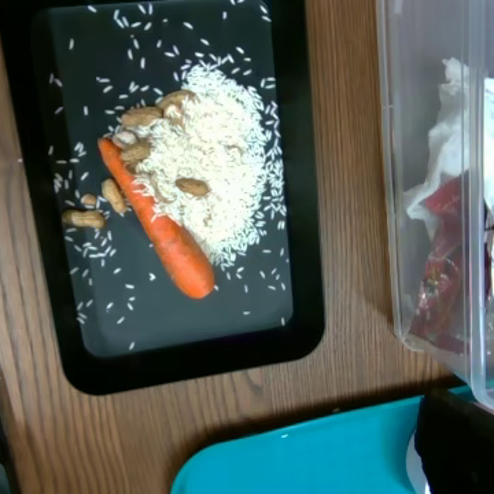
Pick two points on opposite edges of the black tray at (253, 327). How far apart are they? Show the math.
Physical size ≈ 20.4 cm
Edges: (32, 198), (314, 179)
Apparent size = √((314 − 32)² + (198 − 179)²) = 283 px
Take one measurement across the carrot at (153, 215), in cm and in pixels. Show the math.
Physical size ≈ 12.8 cm
Edges: (103, 139), (206, 294)
Apparent size = √((206 − 103)² + (294 − 139)²) = 186 px
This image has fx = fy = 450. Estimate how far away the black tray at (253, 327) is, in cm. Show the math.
Depth = focal length × physical size / apparent size = 450 × 20.4 / 283 = 32.4 cm
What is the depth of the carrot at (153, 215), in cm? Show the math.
Depth = focal length × physical size / apparent size = 450 × 12.8 / 186 = 31.0 cm
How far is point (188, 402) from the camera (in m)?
0.357
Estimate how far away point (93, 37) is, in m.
0.295
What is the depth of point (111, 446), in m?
0.353
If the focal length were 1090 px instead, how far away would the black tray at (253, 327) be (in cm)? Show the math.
Depth = focal length × physical size / apparent size = 1090 × 20.4 / 283 = 78.6 cm
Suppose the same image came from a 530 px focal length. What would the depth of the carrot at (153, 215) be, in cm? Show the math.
Depth = focal length × physical size / apparent size = 530 × 12.8 / 186 = 36.5 cm
